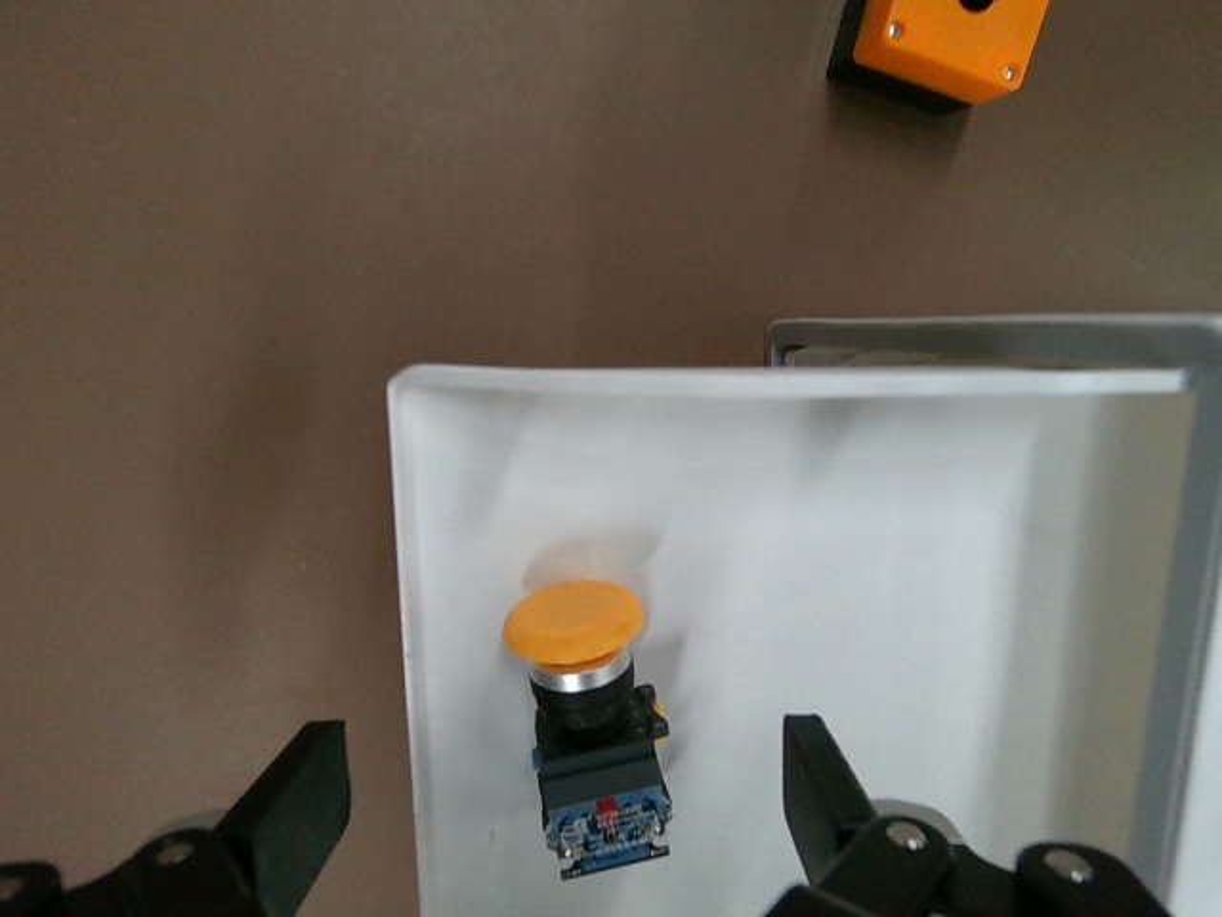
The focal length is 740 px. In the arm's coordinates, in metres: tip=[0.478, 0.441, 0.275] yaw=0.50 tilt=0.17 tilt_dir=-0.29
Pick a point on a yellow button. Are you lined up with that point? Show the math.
Yellow button: pixel (581, 719)
Spot straight below the gripper: (556, 647)
Error right in the picture ≈ 0.006 m
Error up in the picture ≈ -0.023 m
Picture right, in the arm's axes = (cos(yaw), sin(yaw)) = (cos(0.50), sin(0.50)) = (0.878, 0.479)
Picture up, in the arm's axes = (-sin(yaw), cos(yaw)) = (-0.479, 0.878)
Move = error right * picture right + error up * picture up = 0.006 * (0.878, 0.479) + (-0.023) * (-0.479, 0.878) = (0.016, -0.017) m
Target = tip + move = (0.478, 0.441) + (0.016, -0.017) = (0.494, 0.424) m
Length of the move = sqrt(0.016^2 + (-0.017)^2) = 0.023 m
Lined up (within 0.02 m)? 0.023 >= 0.02, so no
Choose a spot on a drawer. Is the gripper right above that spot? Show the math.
Drawer: pixel (839, 556)
Spot straight below the gripper: (556, 647)
Error right in the picture ≈ 0.089 m
Error up in the picture ≈ 0.013 m
Picture right, in the arm's axes = (cos(yaw), sin(yaw)) = (cos(0.50), sin(0.50)) = (0.878, 0.479)
Picture up, in the arm's axes = (-sin(yaw), cos(yaw)) = (-0.479, 0.878)
Move = error right * picture right + error up * picture up = 0.089 * (0.878, 0.479) + 0.013 * (-0.479, 0.878) = (0.072, 0.054) m
Target = tip + move = (0.478, 0.441) + (0.072, 0.054) = (0.550, 0.495) m
Length of the move = sqrt(0.072^2 + 0.054^2) = 0.090 m
Lined up (within 0.02 m)? 0.090 >= 0.02, so no
